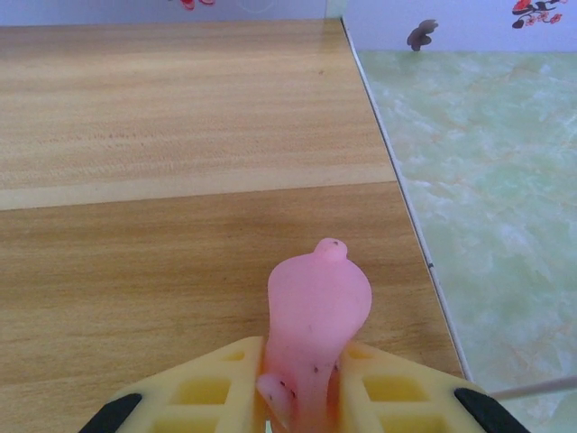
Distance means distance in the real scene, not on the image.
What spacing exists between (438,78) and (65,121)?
420mm

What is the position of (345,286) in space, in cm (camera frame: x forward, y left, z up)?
(8.3, -1.3, -1.6)

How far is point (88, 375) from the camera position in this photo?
0.102 meters

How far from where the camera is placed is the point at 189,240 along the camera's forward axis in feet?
0.414

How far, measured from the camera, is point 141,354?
106 mm

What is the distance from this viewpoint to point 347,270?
86mm

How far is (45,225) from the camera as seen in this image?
12.6 cm

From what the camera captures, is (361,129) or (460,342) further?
(460,342)

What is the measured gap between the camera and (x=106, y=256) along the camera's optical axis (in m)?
0.121

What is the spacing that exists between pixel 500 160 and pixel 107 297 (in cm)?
39.1

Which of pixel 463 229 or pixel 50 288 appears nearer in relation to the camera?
pixel 50 288

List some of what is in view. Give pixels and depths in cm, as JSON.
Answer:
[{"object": "pink pig", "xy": [317, 302], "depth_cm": 7.9}]

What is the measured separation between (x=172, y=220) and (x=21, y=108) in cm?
9.5

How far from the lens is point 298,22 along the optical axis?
0.205 metres

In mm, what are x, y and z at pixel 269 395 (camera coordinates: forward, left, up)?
(73, 5, -37)

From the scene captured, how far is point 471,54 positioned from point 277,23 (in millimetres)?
375

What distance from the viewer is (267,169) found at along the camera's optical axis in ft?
0.475

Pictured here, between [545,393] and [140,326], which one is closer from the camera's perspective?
[140,326]
